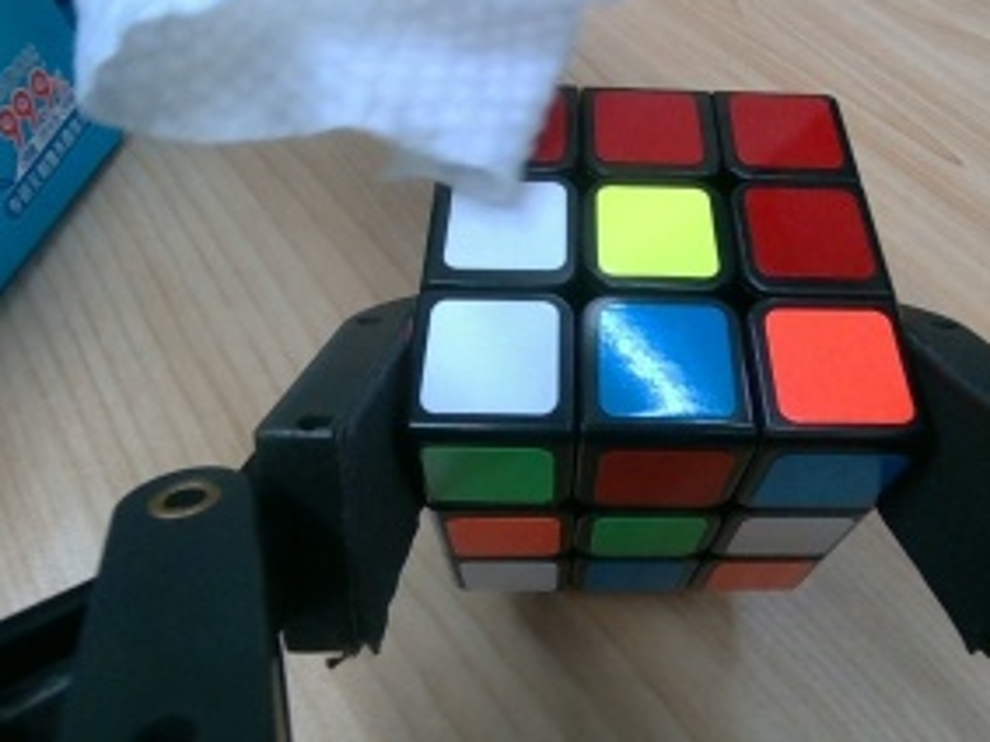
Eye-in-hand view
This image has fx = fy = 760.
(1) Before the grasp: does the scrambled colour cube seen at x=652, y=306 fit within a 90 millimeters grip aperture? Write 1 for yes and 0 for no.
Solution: 1
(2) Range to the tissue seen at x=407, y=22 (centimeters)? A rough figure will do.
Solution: About 8 centimeters from the camera.
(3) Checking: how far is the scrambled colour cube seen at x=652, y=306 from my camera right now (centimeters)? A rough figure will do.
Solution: Roughly 8 centimeters.
